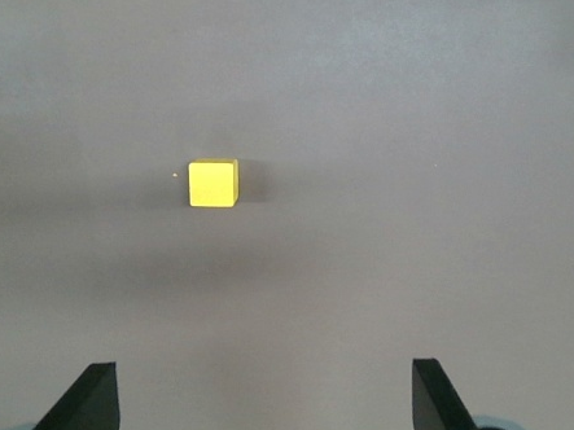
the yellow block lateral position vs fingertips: 7.9cm to the left
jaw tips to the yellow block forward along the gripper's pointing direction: 39.3cm
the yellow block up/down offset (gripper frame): 2.5cm up
